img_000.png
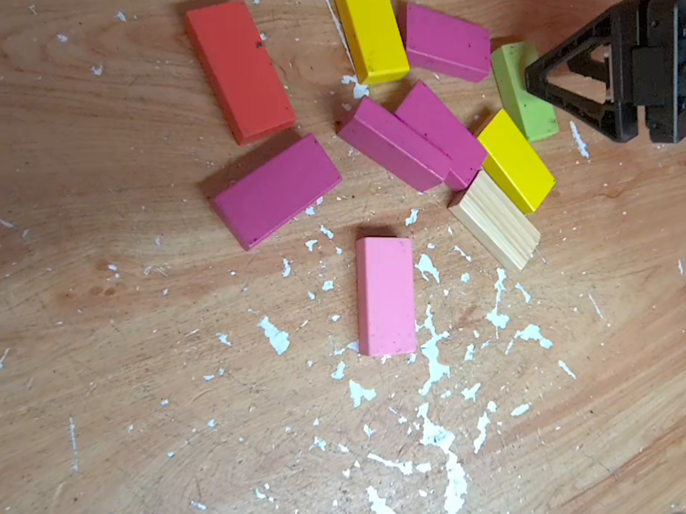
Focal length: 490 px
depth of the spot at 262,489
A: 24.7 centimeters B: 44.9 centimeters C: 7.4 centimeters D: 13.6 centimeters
A: 24.7 centimeters
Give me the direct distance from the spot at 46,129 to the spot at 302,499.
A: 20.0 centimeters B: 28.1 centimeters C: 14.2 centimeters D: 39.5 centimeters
A: 20.0 centimeters
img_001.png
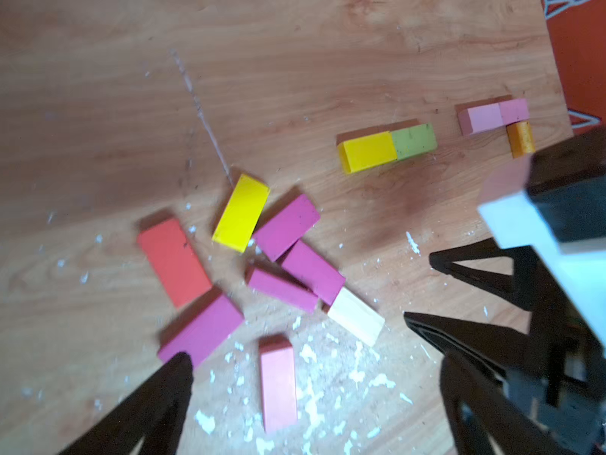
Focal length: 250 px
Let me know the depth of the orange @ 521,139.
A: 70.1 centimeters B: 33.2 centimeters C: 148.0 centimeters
B: 33.2 centimeters
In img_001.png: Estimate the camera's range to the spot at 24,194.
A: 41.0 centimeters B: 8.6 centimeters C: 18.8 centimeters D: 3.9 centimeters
C: 18.8 centimeters
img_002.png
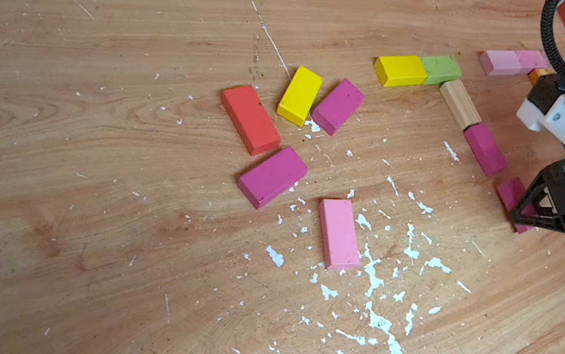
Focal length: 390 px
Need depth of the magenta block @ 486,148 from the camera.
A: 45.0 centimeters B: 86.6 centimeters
A: 45.0 centimeters
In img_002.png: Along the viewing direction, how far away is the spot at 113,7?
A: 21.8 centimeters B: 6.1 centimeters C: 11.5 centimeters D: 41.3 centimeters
D: 41.3 centimeters
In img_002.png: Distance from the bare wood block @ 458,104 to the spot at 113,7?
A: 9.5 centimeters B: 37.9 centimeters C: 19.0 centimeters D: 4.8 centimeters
B: 37.9 centimeters
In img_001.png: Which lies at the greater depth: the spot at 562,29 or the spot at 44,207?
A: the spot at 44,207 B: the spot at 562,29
B: the spot at 562,29
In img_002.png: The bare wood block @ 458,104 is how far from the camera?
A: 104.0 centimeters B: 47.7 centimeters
B: 47.7 centimeters
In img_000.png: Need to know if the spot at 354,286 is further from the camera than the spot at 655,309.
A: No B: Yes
A: No
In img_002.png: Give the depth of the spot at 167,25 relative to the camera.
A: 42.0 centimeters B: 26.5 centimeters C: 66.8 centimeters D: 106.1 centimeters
A: 42.0 centimeters
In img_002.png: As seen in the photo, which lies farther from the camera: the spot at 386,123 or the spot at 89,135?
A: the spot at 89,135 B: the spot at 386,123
B: the spot at 386,123
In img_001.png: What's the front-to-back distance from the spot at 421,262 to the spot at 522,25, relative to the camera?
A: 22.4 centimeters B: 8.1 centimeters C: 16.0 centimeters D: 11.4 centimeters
B: 8.1 centimeters
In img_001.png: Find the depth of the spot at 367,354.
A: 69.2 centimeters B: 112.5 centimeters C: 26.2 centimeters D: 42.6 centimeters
C: 26.2 centimeters
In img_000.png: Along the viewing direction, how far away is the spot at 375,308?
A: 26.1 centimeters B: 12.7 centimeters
A: 26.1 centimeters
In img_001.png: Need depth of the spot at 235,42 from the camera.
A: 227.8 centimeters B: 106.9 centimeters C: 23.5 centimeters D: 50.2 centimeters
C: 23.5 centimeters
